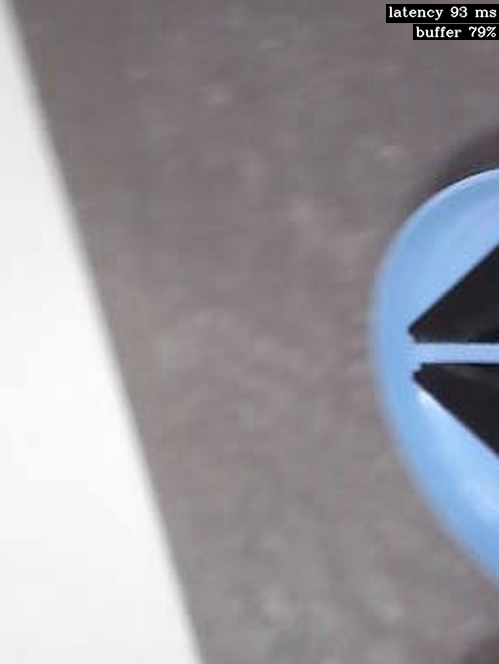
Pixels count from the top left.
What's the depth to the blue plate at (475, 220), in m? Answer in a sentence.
Judging by eye, the blue plate at (475, 220) is 0.341 m from the camera.
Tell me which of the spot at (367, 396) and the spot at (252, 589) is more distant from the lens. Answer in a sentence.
When the spot at (367, 396) and the spot at (252, 589) are compared by camera distance, the farther is the spot at (252, 589).
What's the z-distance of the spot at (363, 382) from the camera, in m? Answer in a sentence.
The distance from the camera to the spot at (363, 382) is 0.466 m.
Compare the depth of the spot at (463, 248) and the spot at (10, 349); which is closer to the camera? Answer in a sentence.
The nearer to the camera, of the spot at (463, 248) and the spot at (10, 349), is the spot at (463, 248).
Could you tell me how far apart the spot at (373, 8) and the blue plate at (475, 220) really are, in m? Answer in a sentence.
The Euclidean distance from the spot at (373, 8) to the blue plate at (475, 220) measures 0.100 m.
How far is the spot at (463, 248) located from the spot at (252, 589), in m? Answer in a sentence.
The 3D distance between the spot at (463, 248) and the spot at (252, 589) comes to 0.446 m.
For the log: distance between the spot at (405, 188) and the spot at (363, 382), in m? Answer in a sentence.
The vector from the spot at (405, 188) to the spot at (363, 382) has a length of 0.123 m.
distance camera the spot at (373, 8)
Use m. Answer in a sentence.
From where the picture was taken, the spot at (373, 8) is about 0.362 m away.
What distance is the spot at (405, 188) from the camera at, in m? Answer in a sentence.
The distance between the camera and the spot at (405, 188) comes out to 0.384 m.
